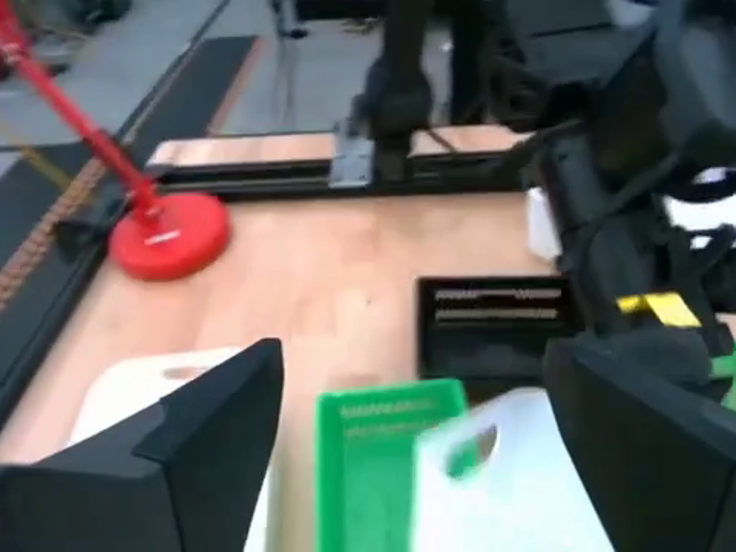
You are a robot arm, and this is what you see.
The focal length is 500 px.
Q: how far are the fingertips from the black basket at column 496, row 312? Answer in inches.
Around 15.7in

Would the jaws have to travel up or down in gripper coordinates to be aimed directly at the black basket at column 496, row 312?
Down

